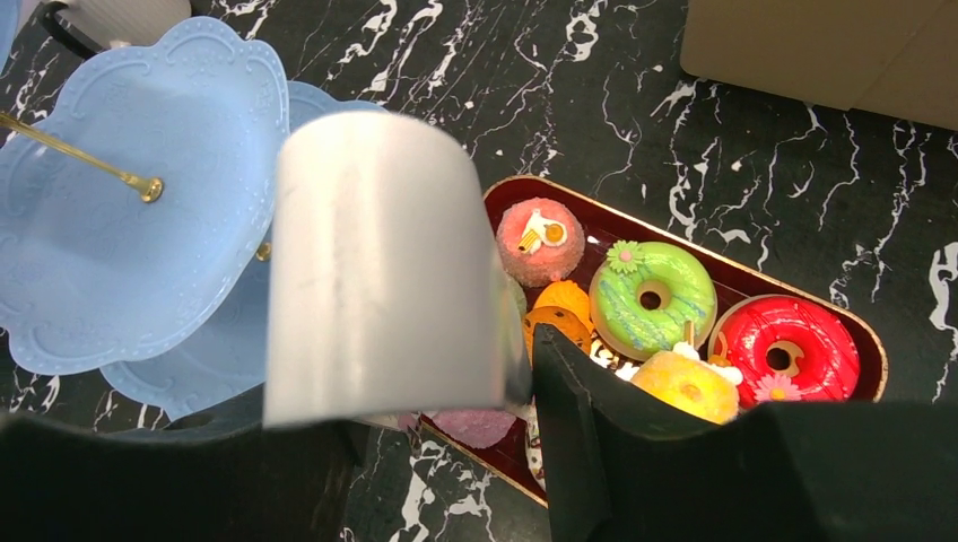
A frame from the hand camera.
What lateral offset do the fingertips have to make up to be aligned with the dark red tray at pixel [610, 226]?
3.6 inches right
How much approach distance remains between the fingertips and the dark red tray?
5.4 inches
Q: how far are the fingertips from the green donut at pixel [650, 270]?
6.3 inches
